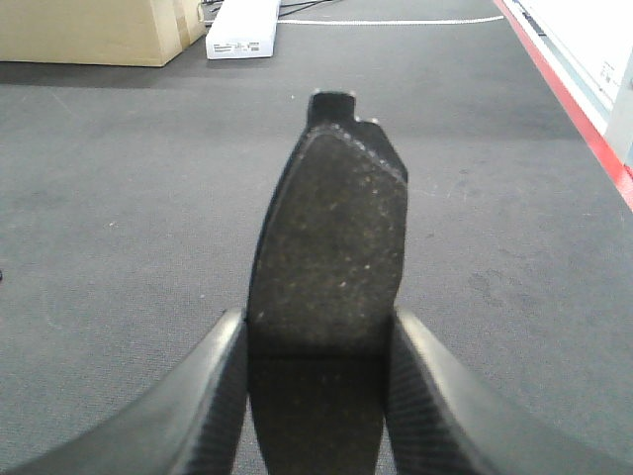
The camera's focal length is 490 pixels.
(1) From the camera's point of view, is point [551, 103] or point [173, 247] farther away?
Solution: point [551, 103]
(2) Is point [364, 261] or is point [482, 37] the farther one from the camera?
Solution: point [482, 37]
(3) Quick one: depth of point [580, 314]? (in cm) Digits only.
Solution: 45
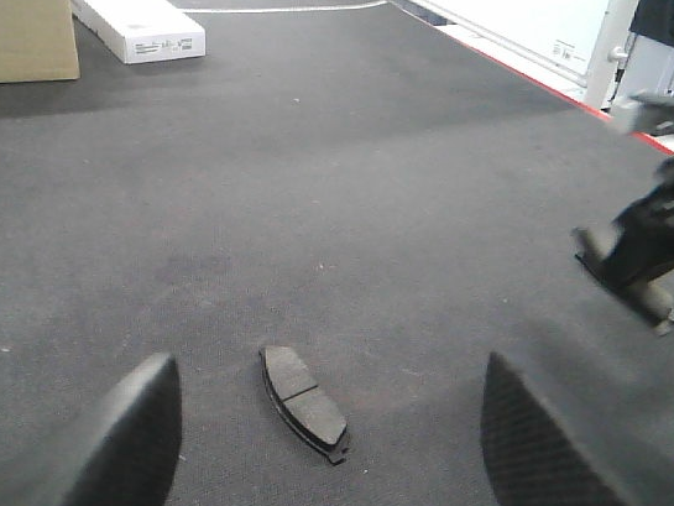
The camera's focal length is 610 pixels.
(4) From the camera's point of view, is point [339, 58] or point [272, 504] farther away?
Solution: point [339, 58]
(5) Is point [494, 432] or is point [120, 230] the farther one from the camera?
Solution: point [120, 230]
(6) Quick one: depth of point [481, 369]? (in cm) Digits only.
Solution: 51
